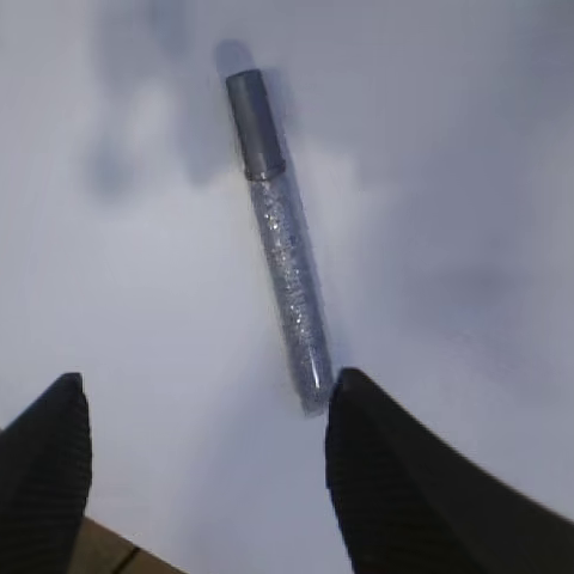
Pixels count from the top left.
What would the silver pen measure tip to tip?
0.128 m
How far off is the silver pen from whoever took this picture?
0.196 m
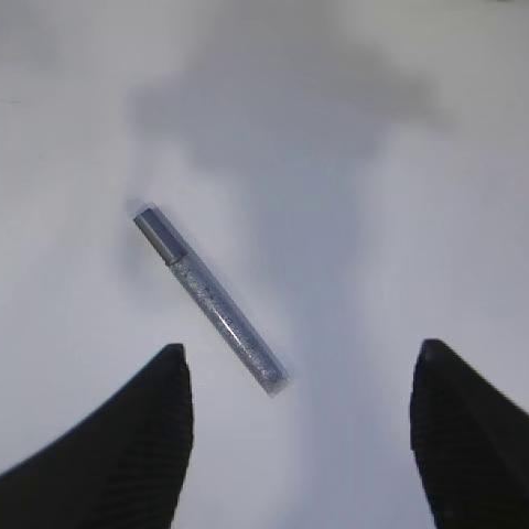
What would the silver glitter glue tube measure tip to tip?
0.133 m
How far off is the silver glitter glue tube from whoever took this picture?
0.304 m
